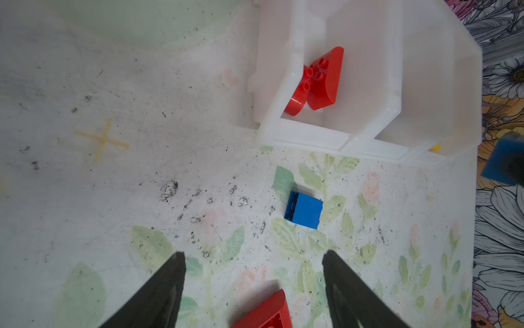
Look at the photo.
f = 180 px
forward reach from the fingertips to the loose red brick at x=265, y=310 - 35 millimetres
alignment offset from the tool axis to the loose red brick at x=265, y=310 - right 9 millimetres, down 115 millimetres
